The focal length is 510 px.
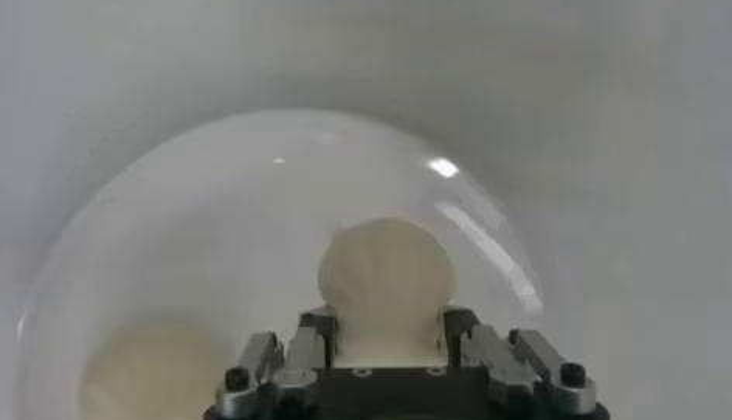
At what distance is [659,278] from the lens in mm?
376

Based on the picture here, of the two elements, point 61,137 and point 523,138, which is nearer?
point 61,137

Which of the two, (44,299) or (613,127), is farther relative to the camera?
(613,127)

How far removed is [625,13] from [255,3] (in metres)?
0.26

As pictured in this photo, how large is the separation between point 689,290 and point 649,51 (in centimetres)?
17.9

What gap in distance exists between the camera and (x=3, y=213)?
0.29 m

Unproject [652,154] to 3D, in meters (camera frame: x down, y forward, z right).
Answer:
(-0.041, 0.371, 0.209)

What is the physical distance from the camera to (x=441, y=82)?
1.106 ft

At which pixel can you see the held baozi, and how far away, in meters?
(386,275), 0.230 meters

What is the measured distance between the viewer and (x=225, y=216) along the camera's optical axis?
306 millimetres

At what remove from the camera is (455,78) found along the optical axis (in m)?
0.34

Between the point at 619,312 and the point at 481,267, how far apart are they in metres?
0.12

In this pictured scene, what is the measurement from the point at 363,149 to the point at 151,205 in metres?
0.13

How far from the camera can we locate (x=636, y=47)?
365 millimetres

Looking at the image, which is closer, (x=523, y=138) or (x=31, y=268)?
(x=31, y=268)

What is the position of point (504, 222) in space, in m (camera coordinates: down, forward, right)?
(0.008, 0.341, 0.092)

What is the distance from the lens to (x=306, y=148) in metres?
0.30

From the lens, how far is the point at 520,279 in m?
0.34
